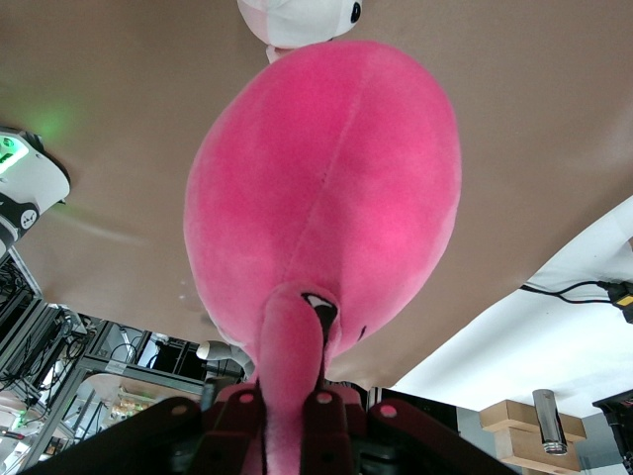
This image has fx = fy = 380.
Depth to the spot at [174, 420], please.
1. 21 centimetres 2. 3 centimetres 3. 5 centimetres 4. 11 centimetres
4.
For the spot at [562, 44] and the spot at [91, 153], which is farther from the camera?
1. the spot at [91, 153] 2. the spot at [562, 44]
1.
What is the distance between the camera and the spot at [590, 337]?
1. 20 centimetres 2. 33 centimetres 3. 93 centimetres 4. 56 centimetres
3.
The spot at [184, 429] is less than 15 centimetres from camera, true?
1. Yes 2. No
1.
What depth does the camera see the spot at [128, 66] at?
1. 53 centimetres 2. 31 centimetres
1.
